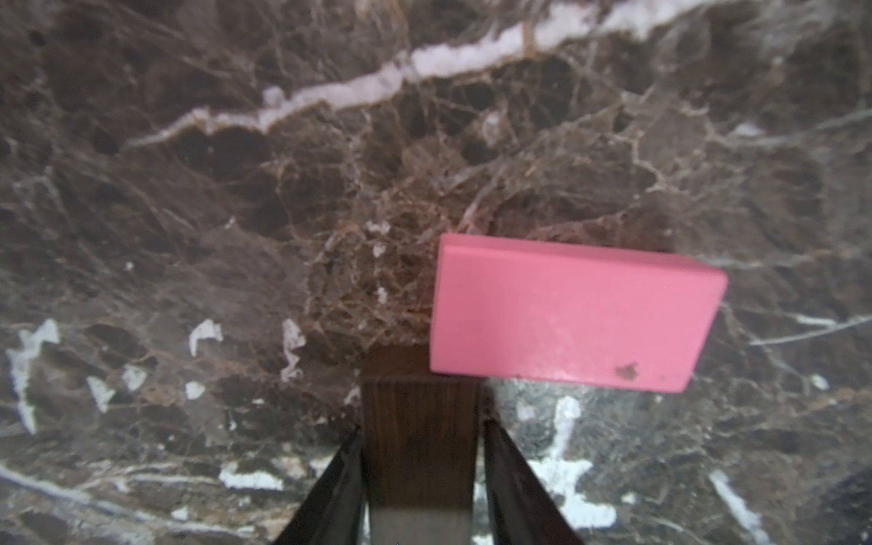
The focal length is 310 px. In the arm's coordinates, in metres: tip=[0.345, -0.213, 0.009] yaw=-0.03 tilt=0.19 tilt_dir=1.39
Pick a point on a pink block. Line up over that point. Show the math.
Pink block: pixel (546, 311)
Where the gripper would land: (427, 443)
Gap right in the image ≈ 0.026 m
Gap up in the image ≈ 0.049 m
Image right, in the arm's axes = (cos(yaw), sin(yaw)) = (cos(-0.03), sin(-0.03)) = (1.000, -0.030)
Image up, in the arm's axes = (-sin(yaw), cos(yaw)) = (0.030, 1.000)
Move = gap right × image right + gap up × image up = 0.026 × (1.000, -0.030) + 0.049 × (0.030, 1.000) = (0.027, 0.048) m
Target = tip + move = (0.345, -0.213) + (0.027, 0.048) = (0.372, -0.165) m
Distance to move = √(0.027² + 0.048²) = 0.055 m
Lined up already (within 0.02 m)? 0.055 ≥ 0.02, so no
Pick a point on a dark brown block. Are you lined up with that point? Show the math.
Dark brown block: pixel (419, 405)
Where the gripper would land: (427, 443)
Gap right in the image ≈ -0.002 m
Gap up in the image ≈ 0.026 m
Image right, in the arm's axes = (cos(yaw), sin(yaw)) = (cos(-0.03), sin(-0.03)) = (1.000, -0.030)
Image up, in the arm's axes = (-sin(yaw), cos(yaw)) = (0.030, 1.000)
Move = gap right × image right + gap up × image up = -0.002 × (1.000, -0.030) + 0.026 × (0.030, 1.000) = (-0.001, 0.026) m
Target = tip + move = (0.345, -0.213) + (-0.001, 0.026) = (0.344, -0.187) m
Distance to move = √((-0.001)² + 0.026²) = 0.026 m
Lined up (within 0.02 m)? 0.026 ≥ 0.02, so no
